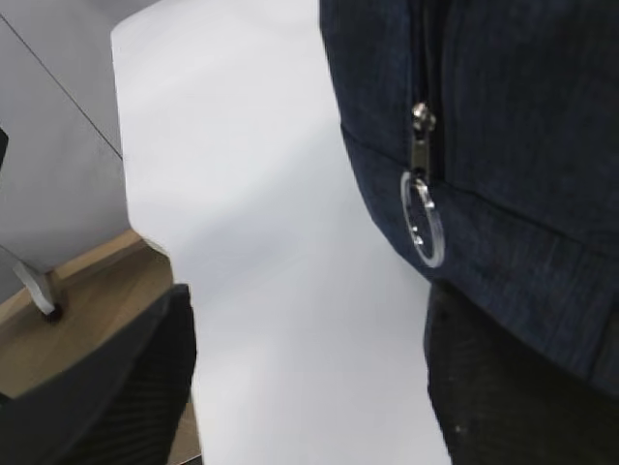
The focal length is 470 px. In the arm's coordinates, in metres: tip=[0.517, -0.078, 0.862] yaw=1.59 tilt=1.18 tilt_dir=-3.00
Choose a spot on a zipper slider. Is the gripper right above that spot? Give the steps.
Zipper slider: at (424, 121)
Spot straight below the gripper: (376, 440)
Gap right in the picture ≈ 0.039 m
Gap up in the picture ≈ 0.038 m
Picture right, in the arm's axes = (cos(yaw), sin(yaw)) = (cos(1.59), sin(1.59)) = (-0.019, 1.000)
Picture up, in the arm's axes = (-sin(yaw), cos(yaw)) = (-1.000, -0.019)
Move = gap right · picture right + gap up · picture up = 0.039 · (-0.019, 1.000) + 0.038 · (-1.000, -0.019) = (-0.039, 0.038) m
New position = tip + move = (0.517, -0.078) + (-0.039, 0.038) = (0.478, -0.040) m
Length of the move = √((-0.039)² + 0.038²) = 0.054 m
Lined up (within 0.02 m)? 0.054 ≥ 0.02, so no
